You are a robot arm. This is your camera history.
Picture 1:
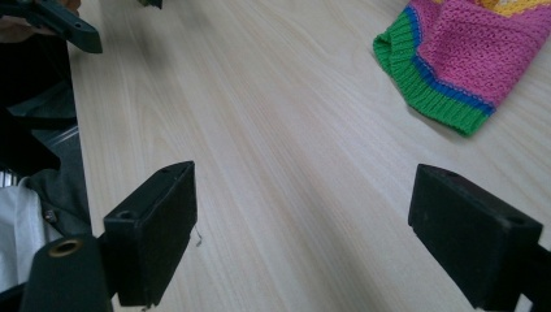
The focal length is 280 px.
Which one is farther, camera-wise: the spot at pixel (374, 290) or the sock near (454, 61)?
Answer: the sock near (454, 61)
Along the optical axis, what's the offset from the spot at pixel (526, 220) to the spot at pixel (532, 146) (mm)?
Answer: 98 millimeters
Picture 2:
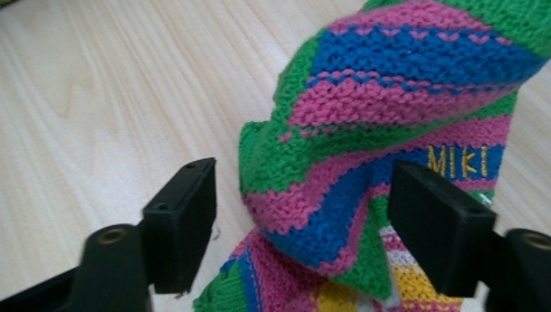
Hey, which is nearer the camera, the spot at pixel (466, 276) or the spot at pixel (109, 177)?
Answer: the spot at pixel (466, 276)
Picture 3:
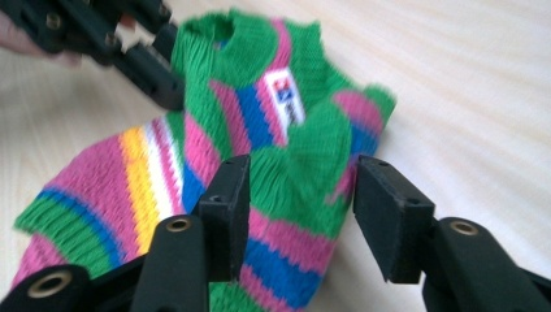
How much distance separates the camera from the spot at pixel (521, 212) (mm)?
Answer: 123 millimeters
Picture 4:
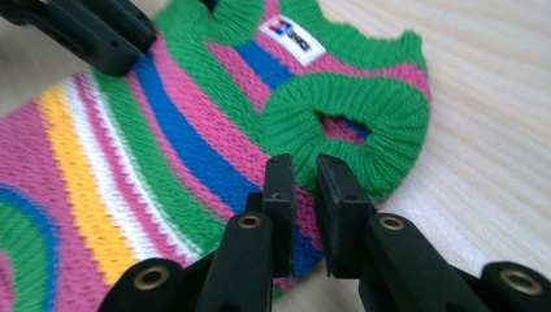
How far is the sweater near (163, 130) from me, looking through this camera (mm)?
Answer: 132 millimeters
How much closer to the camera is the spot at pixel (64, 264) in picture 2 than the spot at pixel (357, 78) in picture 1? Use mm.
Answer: 67 millimeters
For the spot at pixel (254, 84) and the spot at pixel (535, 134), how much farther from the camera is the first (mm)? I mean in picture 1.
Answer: 76 millimeters
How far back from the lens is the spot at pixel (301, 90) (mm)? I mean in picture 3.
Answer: 162 millimeters
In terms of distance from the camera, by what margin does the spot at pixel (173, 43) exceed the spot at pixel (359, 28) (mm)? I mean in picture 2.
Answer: 105 millimeters
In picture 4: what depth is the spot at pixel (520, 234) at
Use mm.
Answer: 98 millimeters
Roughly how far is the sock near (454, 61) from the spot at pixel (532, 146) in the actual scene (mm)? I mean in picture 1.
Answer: 67 millimeters
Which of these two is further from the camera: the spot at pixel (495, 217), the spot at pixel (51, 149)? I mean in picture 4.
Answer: the spot at pixel (51, 149)
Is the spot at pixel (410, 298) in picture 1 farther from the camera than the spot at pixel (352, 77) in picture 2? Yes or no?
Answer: yes
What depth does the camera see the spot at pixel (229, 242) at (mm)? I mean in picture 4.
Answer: 60 millimeters
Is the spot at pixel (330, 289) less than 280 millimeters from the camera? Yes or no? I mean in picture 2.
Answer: yes
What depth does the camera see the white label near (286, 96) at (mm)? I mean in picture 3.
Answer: 158 millimeters
